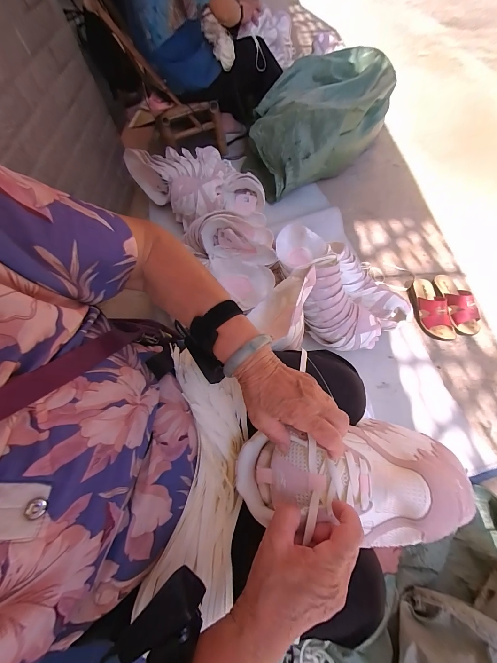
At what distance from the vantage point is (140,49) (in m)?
1.003

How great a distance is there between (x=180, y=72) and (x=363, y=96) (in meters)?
0.685

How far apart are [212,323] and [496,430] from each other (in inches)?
34.64

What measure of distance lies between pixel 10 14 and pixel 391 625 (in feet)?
5.230

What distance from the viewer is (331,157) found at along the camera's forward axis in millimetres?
1115

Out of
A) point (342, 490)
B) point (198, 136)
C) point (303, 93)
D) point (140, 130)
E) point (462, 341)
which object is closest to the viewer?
point (342, 490)

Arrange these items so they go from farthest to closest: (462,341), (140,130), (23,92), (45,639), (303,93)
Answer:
1. (140,130)
2. (303,93)
3. (462,341)
4. (23,92)
5. (45,639)

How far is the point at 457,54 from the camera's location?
181.8cm

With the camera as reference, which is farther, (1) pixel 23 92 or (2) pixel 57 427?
(1) pixel 23 92

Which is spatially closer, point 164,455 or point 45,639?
point 45,639

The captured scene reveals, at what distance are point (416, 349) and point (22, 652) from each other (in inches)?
37.82

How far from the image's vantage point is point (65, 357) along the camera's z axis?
215mm

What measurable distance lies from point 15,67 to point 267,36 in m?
1.044

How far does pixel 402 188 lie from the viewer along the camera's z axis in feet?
4.100

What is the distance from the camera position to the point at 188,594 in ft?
0.733

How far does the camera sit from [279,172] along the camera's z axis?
1.109 m

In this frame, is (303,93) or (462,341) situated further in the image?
(303,93)

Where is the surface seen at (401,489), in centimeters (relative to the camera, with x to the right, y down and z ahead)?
(15.0, 15.4, 26.7)

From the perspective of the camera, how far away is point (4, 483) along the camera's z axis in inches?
7.30

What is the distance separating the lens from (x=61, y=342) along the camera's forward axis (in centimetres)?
21.0

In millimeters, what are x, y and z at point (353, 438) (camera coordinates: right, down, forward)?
(123, 125, 317)

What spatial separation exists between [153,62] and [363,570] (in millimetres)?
1540

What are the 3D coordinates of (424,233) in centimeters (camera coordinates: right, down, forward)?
(69.8, -38.6, 107.8)
